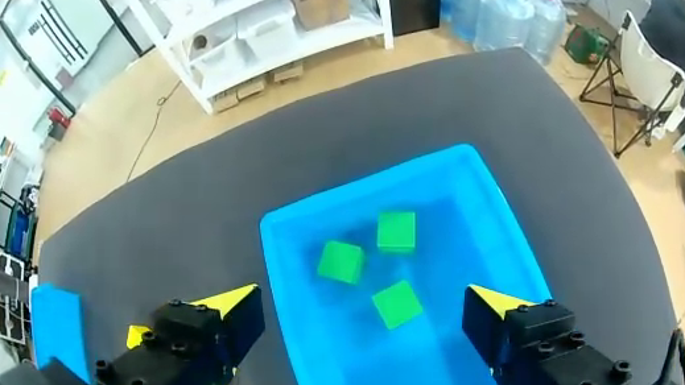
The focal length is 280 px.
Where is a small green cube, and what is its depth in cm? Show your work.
Location: (342, 260)
Opposite edges: (320, 256), (361, 267)
Size in the image = √((361 - 320)² + (267 - 256)²) = 42 px
Physical size ≈ 3.4 cm
Distance = focal length × physical size / size in the image = 280 × 3.4 / 42 = 22.7 cm
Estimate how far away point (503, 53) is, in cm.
34.4
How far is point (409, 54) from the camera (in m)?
1.408
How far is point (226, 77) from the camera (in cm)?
125.1
